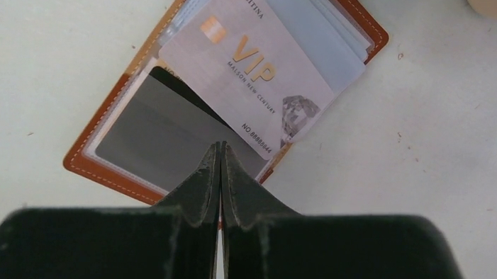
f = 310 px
> Hey, how wide's the white VIP card at (234, 54) in mm? Leave out the unit.
53
> What distance is the white VIP card at (234, 54) from the camera at in mm? Leave out the unit.
148
> Estimate depth: the card holder at (152, 125). Measure in mm. Leave out the unit.
153
> The card holder at (152, 125) and the white VIP card at (234, 54): distance in mm? Leave out the unit.
54
